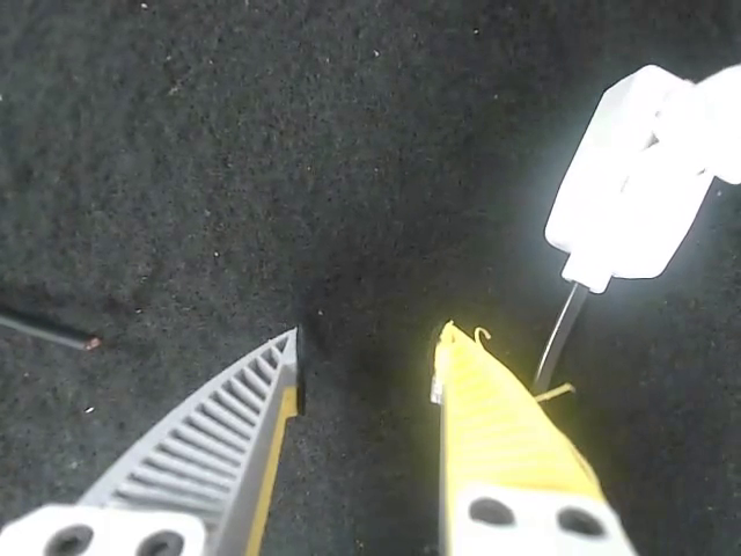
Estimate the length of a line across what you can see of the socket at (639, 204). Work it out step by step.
Physical size ≈ 5.4 cm
Edge pixels: (598, 293), (697, 83)
Size in the image = sqrt((697 - 598)^2 + (293 - 83)^2) = 232 px
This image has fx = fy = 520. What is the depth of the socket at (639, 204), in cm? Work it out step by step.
Depth = focal length * physical size / size in the image = 520 * 5.4 / 232 = 12.1 cm
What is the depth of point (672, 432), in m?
0.148
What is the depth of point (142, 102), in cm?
14.1
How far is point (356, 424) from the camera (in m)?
0.143
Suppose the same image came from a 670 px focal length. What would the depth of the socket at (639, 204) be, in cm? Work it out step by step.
Depth = focal length * physical size / size in the image = 670 * 5.4 / 232 = 15.6 cm
